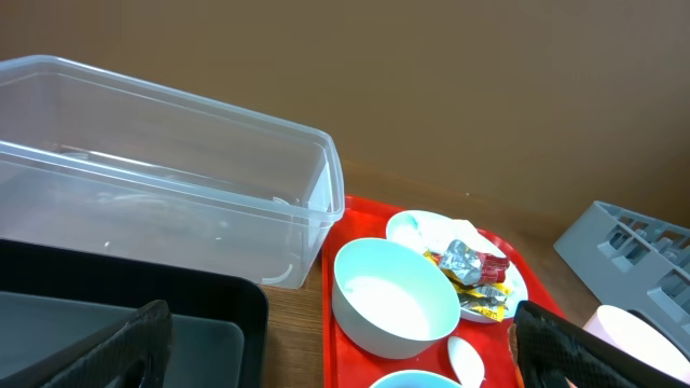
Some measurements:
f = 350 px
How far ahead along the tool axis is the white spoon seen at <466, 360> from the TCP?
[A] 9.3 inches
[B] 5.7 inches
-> [B]
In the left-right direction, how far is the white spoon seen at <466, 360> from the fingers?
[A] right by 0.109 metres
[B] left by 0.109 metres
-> [A]
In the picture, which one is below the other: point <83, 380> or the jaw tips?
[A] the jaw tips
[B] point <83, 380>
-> [B]
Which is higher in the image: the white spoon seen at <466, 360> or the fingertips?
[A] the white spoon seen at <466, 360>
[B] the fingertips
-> [B]
